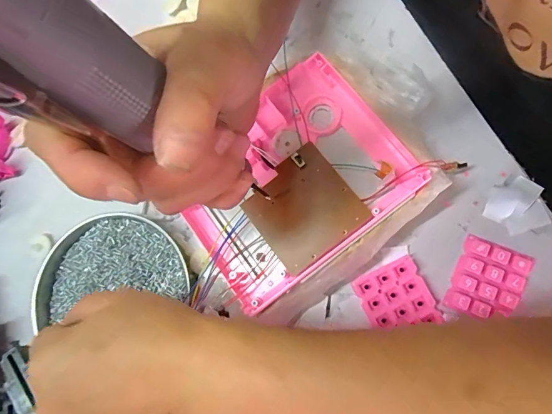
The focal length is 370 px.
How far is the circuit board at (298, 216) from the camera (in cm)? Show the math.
Edge pixels: (263, 238), (342, 177)
Actual size ≈ 7.4 cm
Size in pixels = √((342 - 263)² + (238 - 177)²) = 100 px
Distance = focal length × actual size / size in pixels = 370 × 7.4 / 100 = 27.4 cm
